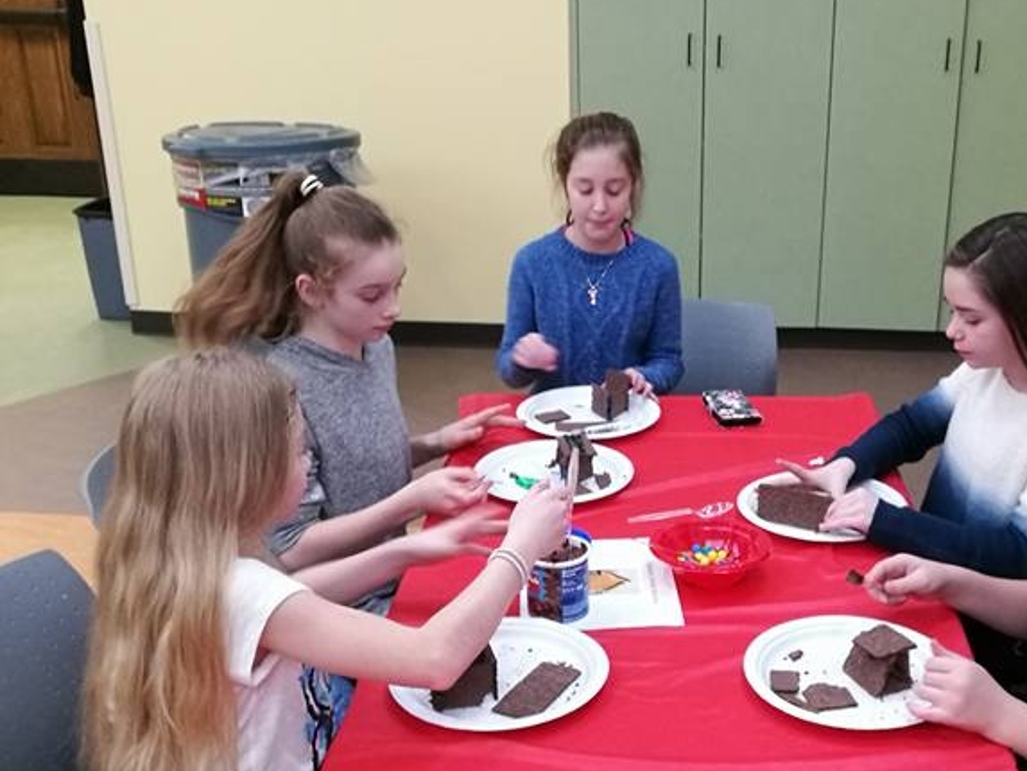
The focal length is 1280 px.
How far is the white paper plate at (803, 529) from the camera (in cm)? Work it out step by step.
Opposite edges: (735, 504), (907, 506)
Real size ~ 25.9 cm
Size in the image = sqrt((907 - 735)**2 + (506 - 504)**2) = 172 px
Depth = focal length * real size / size in the image = 1280 * 25.9 / 172 = 192.7 cm
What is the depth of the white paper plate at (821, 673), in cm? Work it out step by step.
Opposite edges: (744, 651), (914, 684)
Real size ~ 20.6 cm
Size in the image = sqrt((914 - 744)**2 + (684 - 651)**2) = 173 px
Depth = focal length * real size / size in the image = 1280 * 20.6 / 173 = 152.4 cm
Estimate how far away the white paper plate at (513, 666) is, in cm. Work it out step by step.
Opposite edges: (432, 726), (588, 634)
Real size ~ 21.6 cm
Size in the image = sqrt((588 - 432)**2 + (726 - 634)**2) = 181 px
Depth = focal length * real size / size in the image = 1280 * 21.6 / 181 = 152.8 cm
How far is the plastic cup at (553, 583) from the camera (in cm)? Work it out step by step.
Opposite edges: (572, 531), (572, 624)
Real size ~ 11.9 cm
Size in the image = 624 - 531 = 93 px
Depth = focal length * real size / size in the image = 1280 * 11.9 / 93 = 163.8 cm
